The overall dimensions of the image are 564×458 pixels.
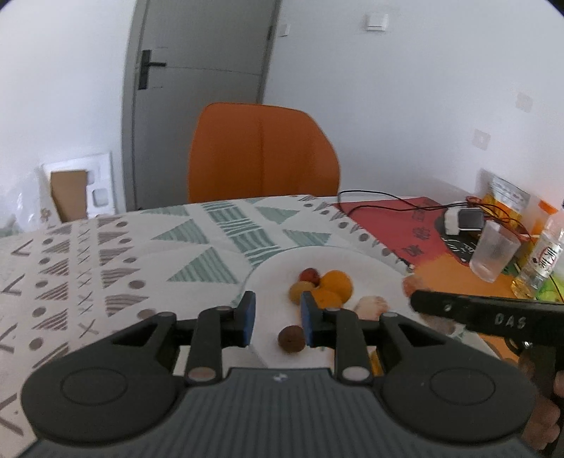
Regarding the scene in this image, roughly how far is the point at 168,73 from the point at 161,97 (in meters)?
0.145

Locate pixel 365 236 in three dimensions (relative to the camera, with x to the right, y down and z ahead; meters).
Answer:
(0.138, 0.000, 0.409)

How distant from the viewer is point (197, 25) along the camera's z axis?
1.083 metres

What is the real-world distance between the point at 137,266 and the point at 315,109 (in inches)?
46.35

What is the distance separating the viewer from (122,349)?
0.062 m

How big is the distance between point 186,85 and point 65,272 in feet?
4.624

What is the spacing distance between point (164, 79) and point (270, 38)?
0.716m

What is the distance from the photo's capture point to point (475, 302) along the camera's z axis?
4.97 inches

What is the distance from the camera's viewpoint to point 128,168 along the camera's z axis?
1.340 meters

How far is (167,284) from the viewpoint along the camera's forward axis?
26.4 centimetres

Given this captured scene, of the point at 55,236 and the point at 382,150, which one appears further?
the point at 382,150

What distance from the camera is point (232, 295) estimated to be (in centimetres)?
27.0

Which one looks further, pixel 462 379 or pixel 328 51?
pixel 328 51

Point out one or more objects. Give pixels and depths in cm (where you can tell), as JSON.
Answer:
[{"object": "clear cup", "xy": [494, 254]}, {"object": "small red fruit", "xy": [309, 274], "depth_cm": 28.6}, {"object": "small brown round fruit", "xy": [291, 338], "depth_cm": 21.7}, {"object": "small yellow fruit", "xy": [299, 291]}, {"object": "orange chair", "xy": [263, 155], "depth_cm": 74.1}]

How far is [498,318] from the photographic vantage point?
10.7cm

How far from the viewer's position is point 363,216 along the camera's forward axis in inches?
20.92

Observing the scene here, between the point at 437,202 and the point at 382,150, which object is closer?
the point at 437,202

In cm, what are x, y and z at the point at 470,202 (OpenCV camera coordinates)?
(49.8, -8.7, 55.2)
